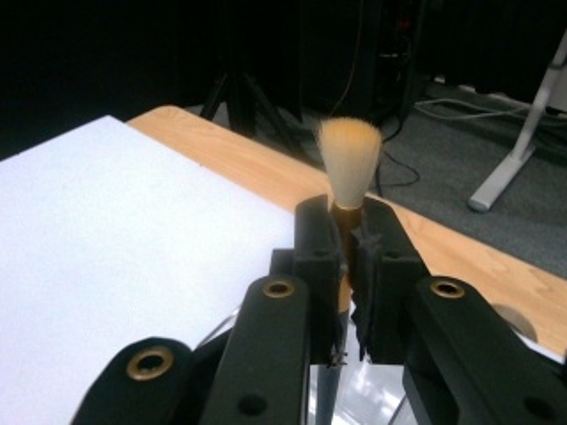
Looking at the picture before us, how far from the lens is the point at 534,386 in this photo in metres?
0.047

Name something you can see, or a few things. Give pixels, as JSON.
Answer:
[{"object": "brush", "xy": [349, 163]}]

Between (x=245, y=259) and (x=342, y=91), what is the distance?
1.307 m

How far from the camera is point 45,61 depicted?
1053 millimetres

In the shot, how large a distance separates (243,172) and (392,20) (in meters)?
1.344

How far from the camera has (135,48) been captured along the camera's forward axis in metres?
1.238

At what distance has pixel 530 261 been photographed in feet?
3.688

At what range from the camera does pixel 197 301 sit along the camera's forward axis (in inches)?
12.52

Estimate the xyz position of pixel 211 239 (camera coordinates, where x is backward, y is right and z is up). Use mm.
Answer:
(-369, -67, -26)

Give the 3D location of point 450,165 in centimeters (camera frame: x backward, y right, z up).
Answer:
(-148.5, 66.1, 18.5)

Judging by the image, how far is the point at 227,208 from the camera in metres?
0.401

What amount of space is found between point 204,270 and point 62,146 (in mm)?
295

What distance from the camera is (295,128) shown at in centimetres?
166.2

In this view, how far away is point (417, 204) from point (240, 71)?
824mm

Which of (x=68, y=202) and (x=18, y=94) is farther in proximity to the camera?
(x=18, y=94)

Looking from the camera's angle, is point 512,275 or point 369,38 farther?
point 369,38

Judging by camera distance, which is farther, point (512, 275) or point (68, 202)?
point (68, 202)

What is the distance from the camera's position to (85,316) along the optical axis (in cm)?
31.2
